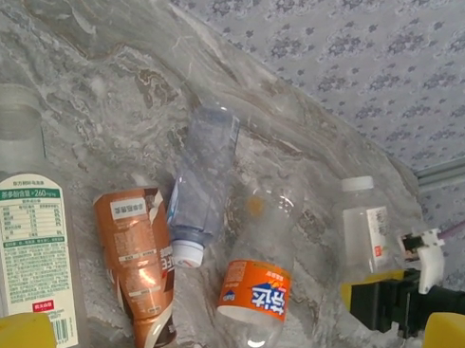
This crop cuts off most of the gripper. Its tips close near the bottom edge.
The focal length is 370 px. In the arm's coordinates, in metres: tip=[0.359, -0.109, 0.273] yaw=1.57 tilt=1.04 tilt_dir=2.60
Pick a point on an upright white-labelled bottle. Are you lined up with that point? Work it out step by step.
Upright white-labelled bottle: pixel (365, 236)
Where the gripper would land if lowered straight down: (8, 340)
Gap right in the picture ~ 0.359 m
Gap up in the picture ~ 0.125 m
Picture right, in the arm's axes = (cos(yaw), sin(yaw)) = (cos(1.57), sin(1.57)) = (0.001, 1.000)
Picture up, in the arm's axes = (-sin(yaw), cos(yaw)) = (-1.000, 0.001)
Move = gap right * picture right + gap up * picture up = 0.359 * (0.001, 1.000) + 0.125 * (-1.000, 0.001) = (-0.125, 0.359) m
New position = tip + move = (0.359, -0.109) + (-0.125, 0.359) = (0.234, 0.250) m
Distance to move = sqrt((-0.125)**2 + 0.359**2) = 0.380 m
Lined up (within 0.02 m)? 0.380 >= 0.02, so no
